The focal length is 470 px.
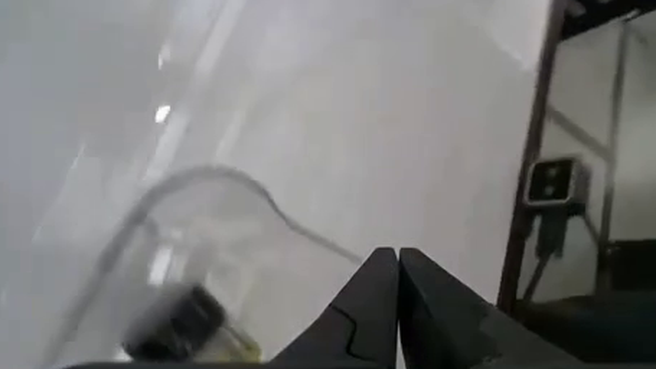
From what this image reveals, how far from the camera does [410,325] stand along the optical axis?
8.5 centimetres

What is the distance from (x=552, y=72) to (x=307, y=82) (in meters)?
0.29

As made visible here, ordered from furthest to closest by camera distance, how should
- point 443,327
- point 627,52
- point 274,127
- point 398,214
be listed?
point 627,52 → point 398,214 → point 274,127 → point 443,327

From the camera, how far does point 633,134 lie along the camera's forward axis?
83.23 inches

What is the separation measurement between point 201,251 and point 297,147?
91 mm

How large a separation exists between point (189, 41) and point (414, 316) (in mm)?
248

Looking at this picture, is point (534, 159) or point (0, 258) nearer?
point (0, 258)

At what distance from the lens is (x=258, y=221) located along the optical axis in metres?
0.29

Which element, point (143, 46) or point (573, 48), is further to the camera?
point (573, 48)

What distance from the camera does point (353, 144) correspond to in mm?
332

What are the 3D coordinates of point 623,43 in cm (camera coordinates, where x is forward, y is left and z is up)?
(218.7, -144.7, 68.9)

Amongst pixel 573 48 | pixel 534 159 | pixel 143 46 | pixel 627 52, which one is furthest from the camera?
pixel 627 52

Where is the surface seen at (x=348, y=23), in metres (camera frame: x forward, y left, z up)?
(0.345, -0.015, 0.118)

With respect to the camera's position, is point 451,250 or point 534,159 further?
point 534,159

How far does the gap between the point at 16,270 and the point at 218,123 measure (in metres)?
0.13

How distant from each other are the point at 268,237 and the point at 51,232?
114 mm

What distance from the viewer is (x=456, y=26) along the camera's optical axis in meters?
0.40

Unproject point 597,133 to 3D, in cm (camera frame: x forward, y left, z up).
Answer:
(195.9, -117.7, 22.4)

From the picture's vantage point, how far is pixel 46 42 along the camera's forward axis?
0.25 m

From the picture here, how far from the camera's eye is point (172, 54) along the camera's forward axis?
27.7 cm

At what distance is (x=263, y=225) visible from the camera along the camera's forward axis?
290 millimetres

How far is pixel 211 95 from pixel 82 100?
2.67 inches

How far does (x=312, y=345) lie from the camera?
0.204 feet
